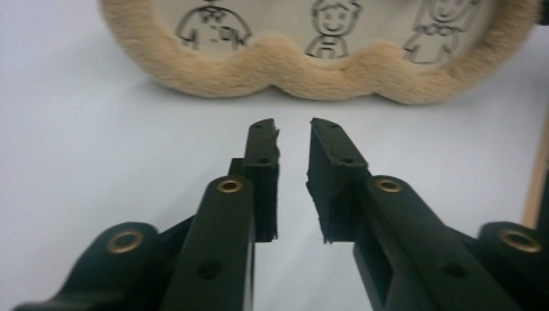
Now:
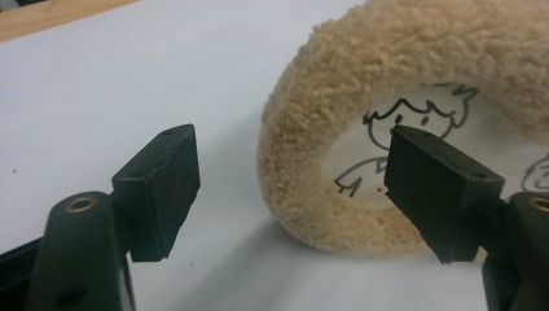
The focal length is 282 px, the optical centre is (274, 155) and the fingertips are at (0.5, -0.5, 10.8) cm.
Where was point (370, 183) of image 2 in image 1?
[207, 35]
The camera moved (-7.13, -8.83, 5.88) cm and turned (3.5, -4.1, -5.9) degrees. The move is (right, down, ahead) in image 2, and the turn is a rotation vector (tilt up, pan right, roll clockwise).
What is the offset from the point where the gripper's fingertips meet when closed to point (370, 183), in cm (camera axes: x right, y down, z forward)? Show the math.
In image 1: (207, 35)
Lens distortion: small
With the camera's turn undone = (207, 35) rotated by (-3.5, 4.1, 5.9) degrees = (241, 51)
Parallax in y = 51 - 183 = -132 px
Pixels from centre = 51 - 155 = -104 px
Depth = (focal length * move down - pixels from centre * move ahead) / parallax = (282 * (-8.83) - (-104) * 5.88) / (-132) = (-2490.06 - (-611.52)) / (-132) = -1878.54 / (-132) = 14.2 cm
Right of the camera = (x - centre x) * depth / focal length = (370 - 274) * 14.2 / 282 = 4.8 cm
Down from the camera = (y - centre y) * depth / focal length = (183 - 155) * 14.2 / 282 = 1.4 cm
Offset = (right, down, depth) - fingertips = (4.8, 1.4, 14.2) - (0.5, -0.5, 10.8) = (4.3, 1.9, 3.4) cm
Is that point where the fingertips would close? no
